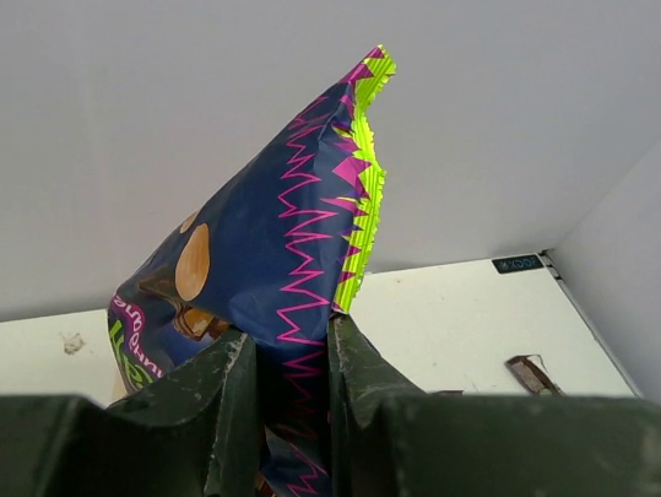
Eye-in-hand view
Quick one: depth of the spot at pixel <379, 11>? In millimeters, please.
Roughly 468mm.
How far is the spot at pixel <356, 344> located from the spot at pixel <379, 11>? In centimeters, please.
That's roughly 43.8cm.
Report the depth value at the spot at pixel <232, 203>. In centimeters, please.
14.5cm or so.
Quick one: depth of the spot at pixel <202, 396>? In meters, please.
Roughly 0.078m.
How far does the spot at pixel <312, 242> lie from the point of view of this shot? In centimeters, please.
The spot at pixel <312, 242> sits about 12.8cm away.
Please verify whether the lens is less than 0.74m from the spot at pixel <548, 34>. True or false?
true
